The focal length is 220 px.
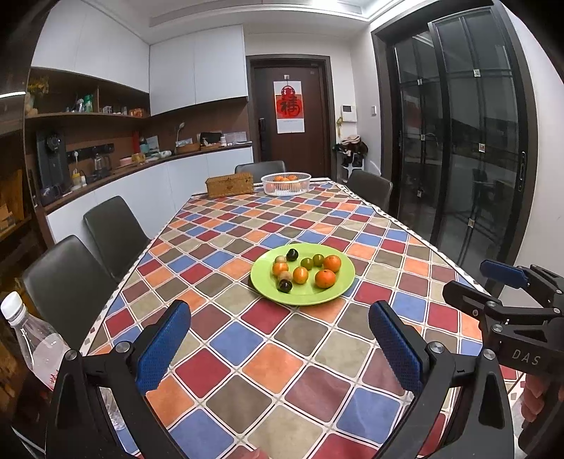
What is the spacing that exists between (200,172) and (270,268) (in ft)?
6.09

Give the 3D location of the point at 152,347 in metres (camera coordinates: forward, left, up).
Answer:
(0.069, 0.052, -0.043)

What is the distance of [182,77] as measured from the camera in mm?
1518

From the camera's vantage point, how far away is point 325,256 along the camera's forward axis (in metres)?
0.50

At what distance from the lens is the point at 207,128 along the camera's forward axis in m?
2.05

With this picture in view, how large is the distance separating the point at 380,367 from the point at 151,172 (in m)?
1.94

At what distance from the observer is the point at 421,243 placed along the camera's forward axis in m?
0.54

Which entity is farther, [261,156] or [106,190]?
[261,156]

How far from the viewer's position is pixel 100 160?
1.18 meters

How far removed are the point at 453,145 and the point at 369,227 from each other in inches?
44.85

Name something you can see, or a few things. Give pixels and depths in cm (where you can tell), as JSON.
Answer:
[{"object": "checkered tablecloth", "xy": [247, 338], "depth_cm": 32.4}, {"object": "green plate", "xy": [334, 293], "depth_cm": 37.8}, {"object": "white basket", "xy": [286, 184], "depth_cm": 102.3}, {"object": "clear plastic bottle", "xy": [32, 338]}, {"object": "woven box", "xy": [229, 184], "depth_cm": 110.1}]

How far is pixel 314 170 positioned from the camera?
261.6 centimetres

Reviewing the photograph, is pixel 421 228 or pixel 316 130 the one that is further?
pixel 316 130

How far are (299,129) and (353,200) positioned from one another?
1.86 metres

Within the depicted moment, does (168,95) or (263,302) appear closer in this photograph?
(263,302)

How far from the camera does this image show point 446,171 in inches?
45.30

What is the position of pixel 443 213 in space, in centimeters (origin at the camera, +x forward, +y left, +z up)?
(127.5, -122.0, 20.1)

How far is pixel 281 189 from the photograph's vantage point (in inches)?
40.99
